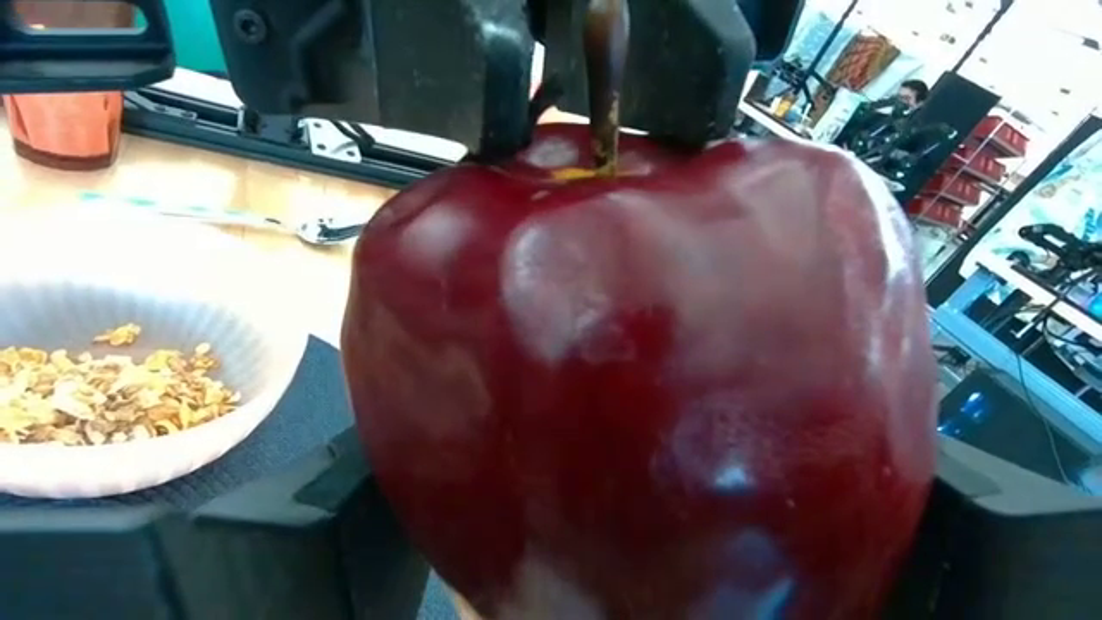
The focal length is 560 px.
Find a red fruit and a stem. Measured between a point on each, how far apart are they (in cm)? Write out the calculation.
Red fruit: at (641, 360), depth ≈ 5.6 cm
Stem: at (610, 68), depth ≈ 6.9 cm
Gap across the image ≈ 3.5 cm
Depth gap = 6.9 − 5.6 = 1.3 cm
Total distance = √(gap across the image² + depth gap²) = √(3.5² + 1.3²) = 3.7 cm
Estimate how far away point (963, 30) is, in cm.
273.7
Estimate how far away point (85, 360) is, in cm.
29.3
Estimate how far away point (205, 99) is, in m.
0.556
